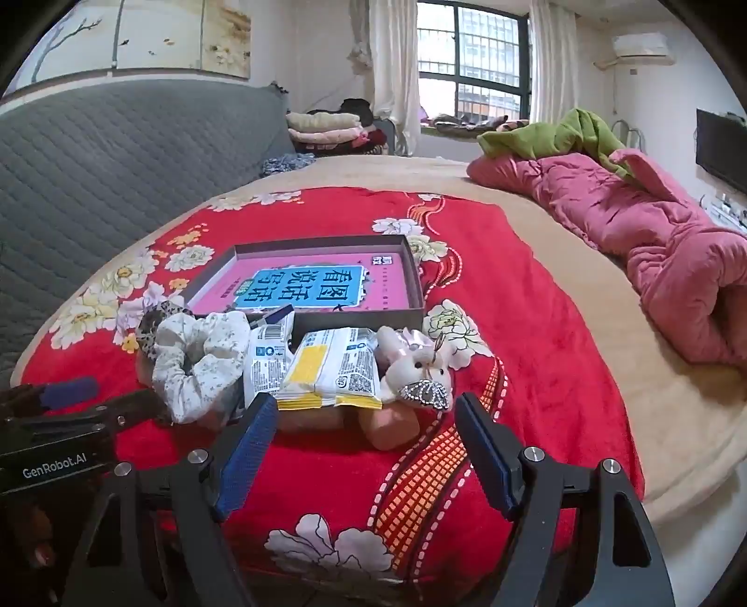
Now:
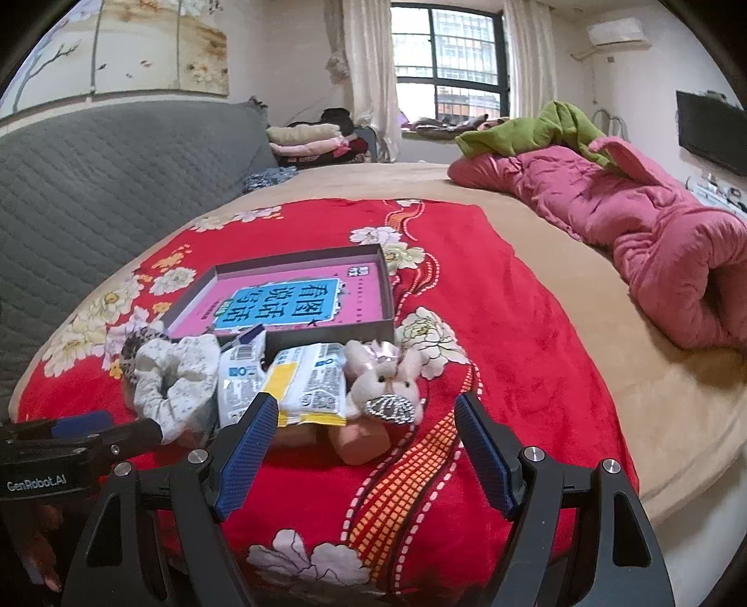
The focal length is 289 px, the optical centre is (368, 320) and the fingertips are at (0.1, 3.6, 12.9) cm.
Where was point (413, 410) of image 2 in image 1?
[448, 396]
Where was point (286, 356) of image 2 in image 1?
[315, 339]
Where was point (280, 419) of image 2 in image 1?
[313, 401]
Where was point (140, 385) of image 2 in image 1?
[160, 360]
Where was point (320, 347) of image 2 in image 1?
[349, 331]
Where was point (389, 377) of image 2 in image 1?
[426, 363]
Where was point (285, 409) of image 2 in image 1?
[320, 390]
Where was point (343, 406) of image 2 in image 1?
[378, 390]
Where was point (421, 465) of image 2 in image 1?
[449, 452]
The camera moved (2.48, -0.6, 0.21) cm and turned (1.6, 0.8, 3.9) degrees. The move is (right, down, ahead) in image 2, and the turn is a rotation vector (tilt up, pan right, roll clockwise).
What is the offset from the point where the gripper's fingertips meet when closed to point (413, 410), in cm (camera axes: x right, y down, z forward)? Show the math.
In image 1: (448, 396)
Lens distortion: small
Without the rotation = (448, 396) rotated by (-1.6, -0.8, -3.9) degrees = (450, 399)
Disparity in x = 450 - 413 = 37 px
Pixels from centre = 450 - 368 = 82 px
Depth = (focal length · move right - pixels from centre · move ahead) / disparity = (289 · 2.48 - 82 · 0.21) / 37 = (716.72 - 17.22) / 37 = 699.5 / 37 = 18.9 cm
Right of the camera ≈ 3.1 cm
Down from the camera ≈ 6.1 cm
From the fingertips = (right, down, depth) - fingertips = (3.1, 6.1, 18.9) - (0.1, 3.6, 12.9) = (3.0, 2.5, 6.0) cm
Between the fingers? no
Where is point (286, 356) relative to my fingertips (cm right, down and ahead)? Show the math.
In image 1: (315, 339)
Lens distortion: too large to triangulate
Depth ≈ 25.9 cm
Right of the camera ≈ -7.5 cm
Down from the camera ≈ 3.4 cm
From the fingertips = (right, down, depth) - fingertips = (-7.5, 3.4, 25.9) - (0.1, 3.6, 12.9) = (-7.6, -0.2, 13.0) cm
Between the fingers? no
